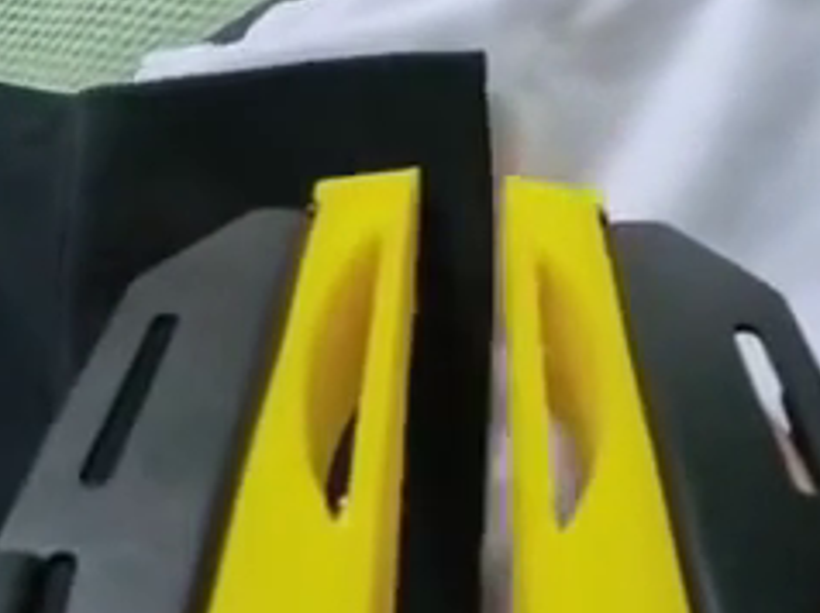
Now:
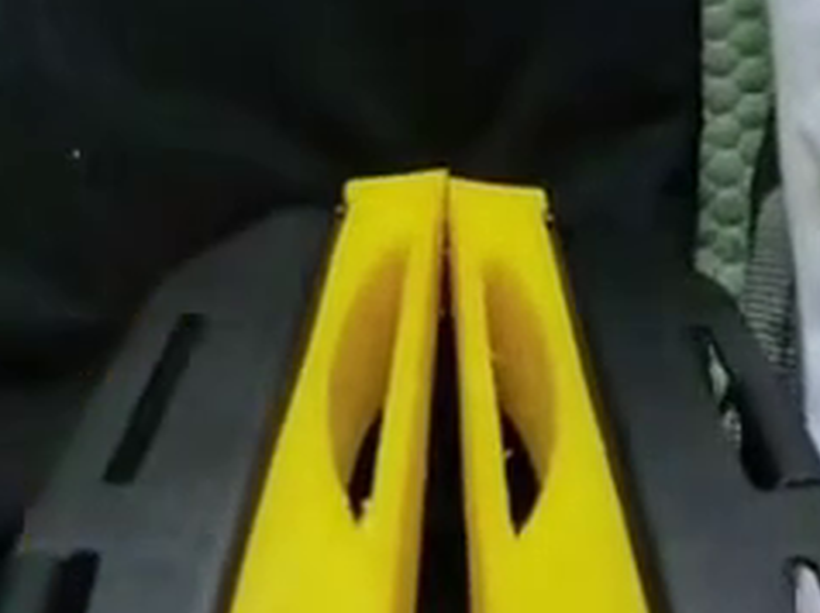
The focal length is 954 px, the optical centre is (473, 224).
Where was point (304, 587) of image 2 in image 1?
moved
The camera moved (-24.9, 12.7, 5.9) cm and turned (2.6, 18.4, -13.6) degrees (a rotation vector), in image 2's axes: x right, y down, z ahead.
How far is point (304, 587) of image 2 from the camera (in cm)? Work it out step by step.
Same point in image 1: it moved, so can't triangulate
Depth by eye ≈ 7.0 cm
